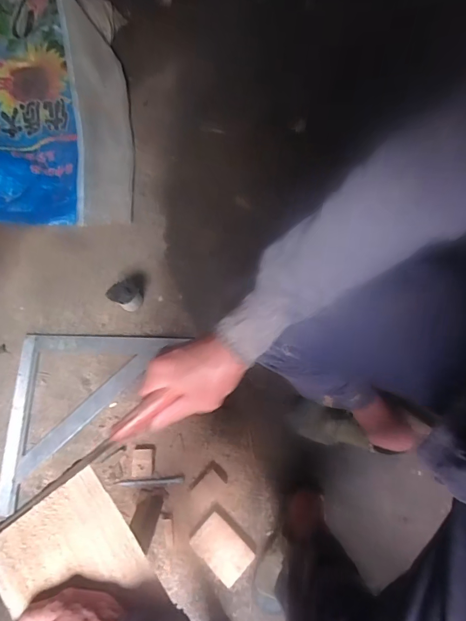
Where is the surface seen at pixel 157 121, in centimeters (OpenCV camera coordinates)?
(-22.1, -54.9, 109.3)

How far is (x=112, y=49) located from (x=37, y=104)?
292 millimetres

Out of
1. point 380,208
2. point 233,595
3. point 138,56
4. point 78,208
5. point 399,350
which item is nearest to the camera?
point 380,208

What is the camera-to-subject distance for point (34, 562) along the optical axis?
0.375 m

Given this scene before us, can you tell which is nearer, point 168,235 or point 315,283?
point 315,283

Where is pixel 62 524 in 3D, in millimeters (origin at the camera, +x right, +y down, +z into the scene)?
(-174, 219, 385)

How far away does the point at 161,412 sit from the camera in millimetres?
379

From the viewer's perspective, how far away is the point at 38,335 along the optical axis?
0.920 m

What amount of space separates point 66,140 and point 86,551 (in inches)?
39.94

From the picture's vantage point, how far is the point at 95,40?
109.7cm

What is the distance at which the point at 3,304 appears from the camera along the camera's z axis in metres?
0.935

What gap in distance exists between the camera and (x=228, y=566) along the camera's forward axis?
76.8 centimetres

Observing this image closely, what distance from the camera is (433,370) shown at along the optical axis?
1.593 feet

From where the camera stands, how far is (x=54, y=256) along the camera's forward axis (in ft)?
3.158

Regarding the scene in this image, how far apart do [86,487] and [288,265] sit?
0.310m

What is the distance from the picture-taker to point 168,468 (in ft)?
2.738

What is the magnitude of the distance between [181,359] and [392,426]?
0.476 m

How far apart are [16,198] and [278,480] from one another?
961mm

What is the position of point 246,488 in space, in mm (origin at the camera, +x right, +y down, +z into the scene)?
(29, 391, 826)

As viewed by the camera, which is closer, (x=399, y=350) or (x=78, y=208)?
(x=399, y=350)

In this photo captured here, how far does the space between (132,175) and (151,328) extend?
42.8cm

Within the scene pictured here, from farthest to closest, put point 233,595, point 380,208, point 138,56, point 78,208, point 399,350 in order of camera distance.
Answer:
point 138,56 → point 78,208 → point 233,595 → point 399,350 → point 380,208
